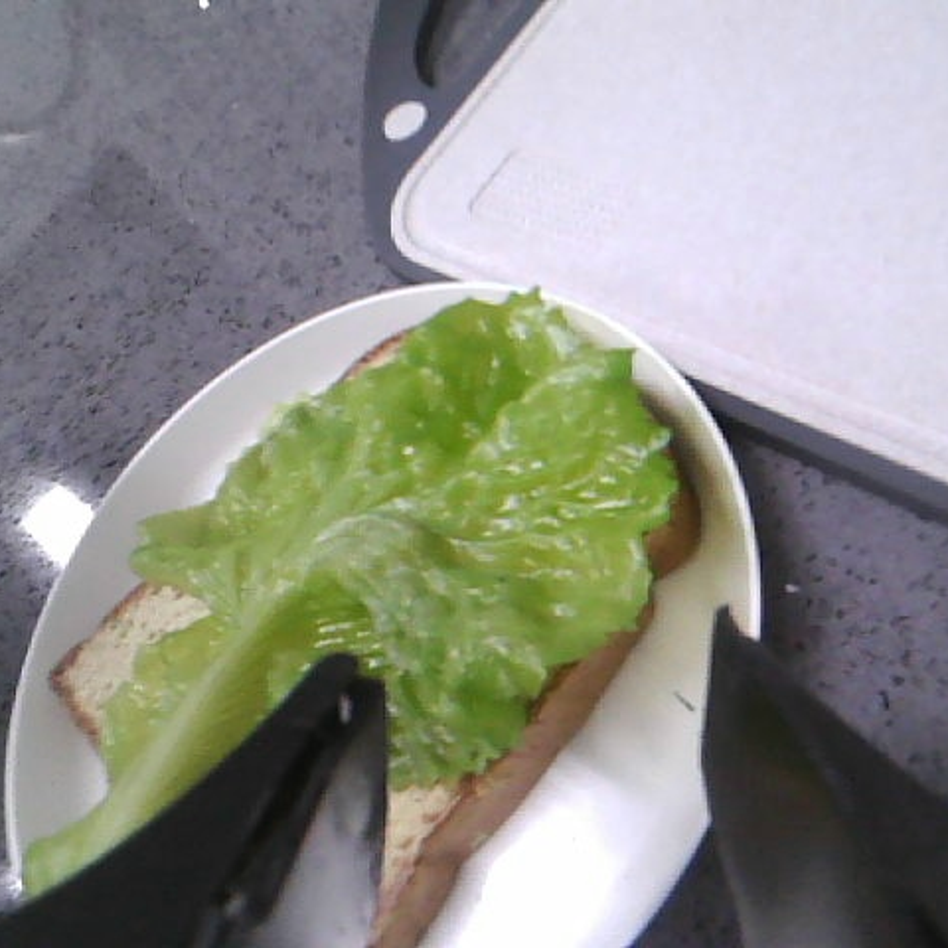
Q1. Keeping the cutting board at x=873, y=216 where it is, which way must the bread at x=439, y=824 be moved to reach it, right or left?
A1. Right.

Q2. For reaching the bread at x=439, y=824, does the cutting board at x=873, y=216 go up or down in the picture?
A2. Down.

